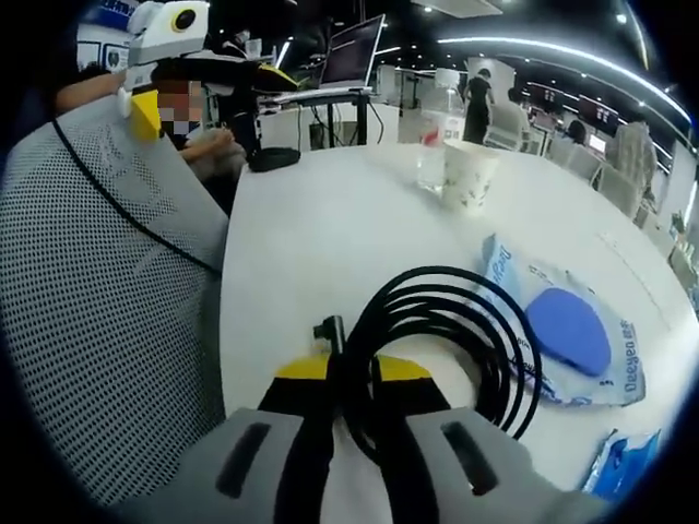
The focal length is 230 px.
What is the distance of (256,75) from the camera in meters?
0.156

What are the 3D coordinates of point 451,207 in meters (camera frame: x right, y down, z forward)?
(0.121, -0.061, 0.261)

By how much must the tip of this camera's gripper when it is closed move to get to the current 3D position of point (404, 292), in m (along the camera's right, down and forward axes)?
(0.021, -0.033, 0.015)

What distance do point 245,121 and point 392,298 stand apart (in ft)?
5.912

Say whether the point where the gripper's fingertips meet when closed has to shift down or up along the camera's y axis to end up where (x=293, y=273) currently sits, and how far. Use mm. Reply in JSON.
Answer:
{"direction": "up", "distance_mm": 42}

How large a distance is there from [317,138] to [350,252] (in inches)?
68.56

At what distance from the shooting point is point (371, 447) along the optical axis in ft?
0.276

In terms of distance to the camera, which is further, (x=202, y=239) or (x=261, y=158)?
(x=261, y=158)

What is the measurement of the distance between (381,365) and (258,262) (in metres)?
0.145

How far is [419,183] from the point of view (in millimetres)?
323

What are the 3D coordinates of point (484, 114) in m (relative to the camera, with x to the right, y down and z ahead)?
(1.902, -2.082, 2.468)

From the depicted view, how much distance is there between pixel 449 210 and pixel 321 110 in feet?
5.356

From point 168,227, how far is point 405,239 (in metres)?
0.219

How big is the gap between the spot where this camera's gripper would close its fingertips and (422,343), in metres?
0.034

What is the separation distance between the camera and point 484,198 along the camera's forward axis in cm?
24.3

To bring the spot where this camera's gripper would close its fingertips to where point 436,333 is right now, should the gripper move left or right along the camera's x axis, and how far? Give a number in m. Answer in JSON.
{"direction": "right", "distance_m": 0.041}

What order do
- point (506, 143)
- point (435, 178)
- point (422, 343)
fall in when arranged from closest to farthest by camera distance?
point (422, 343)
point (435, 178)
point (506, 143)

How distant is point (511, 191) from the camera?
334 mm

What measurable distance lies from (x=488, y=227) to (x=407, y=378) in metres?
0.223

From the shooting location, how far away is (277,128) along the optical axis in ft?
4.978

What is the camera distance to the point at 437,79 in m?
0.217

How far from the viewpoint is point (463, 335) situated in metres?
0.128

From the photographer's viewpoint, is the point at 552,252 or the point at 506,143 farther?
the point at 506,143

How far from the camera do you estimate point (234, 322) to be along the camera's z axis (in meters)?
0.146

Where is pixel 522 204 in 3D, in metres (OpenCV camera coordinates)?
(0.279, -0.087, 0.298)

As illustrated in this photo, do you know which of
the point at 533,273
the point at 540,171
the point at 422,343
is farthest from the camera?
the point at 540,171

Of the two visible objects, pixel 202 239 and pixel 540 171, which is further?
pixel 540 171
